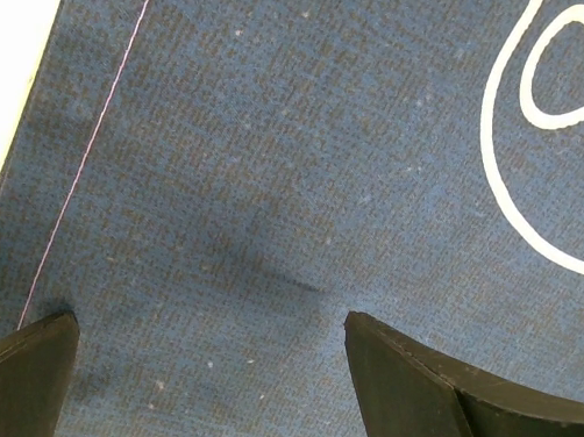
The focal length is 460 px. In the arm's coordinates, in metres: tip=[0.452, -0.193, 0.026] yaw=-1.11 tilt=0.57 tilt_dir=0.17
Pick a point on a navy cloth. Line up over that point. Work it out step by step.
Navy cloth: pixel (283, 180)
Spot straight below the gripper: (204, 312)
Gap right in the picture: about 0.026 m
Gap up in the picture: about 0.044 m
Picture right, in the arm's axes = (cos(yaw), sin(yaw)) = (cos(-1.11), sin(-1.11)) = (0.445, -0.896)
Picture up, in the arm's axes = (-sin(yaw), cos(yaw)) = (0.896, 0.445)
Move = gap right * picture right + gap up * picture up = 0.026 * (0.445, -0.896) + 0.044 * (0.896, 0.445) = (0.051, -0.004) m
New position = tip + move = (0.452, -0.193) + (0.051, -0.004) = (0.503, -0.197) m
Length of the move = sqrt(0.051^2 + (-0.004)^2) = 0.051 m
Already lined up (within 0.02 m)? 0.051 >= 0.02, so no
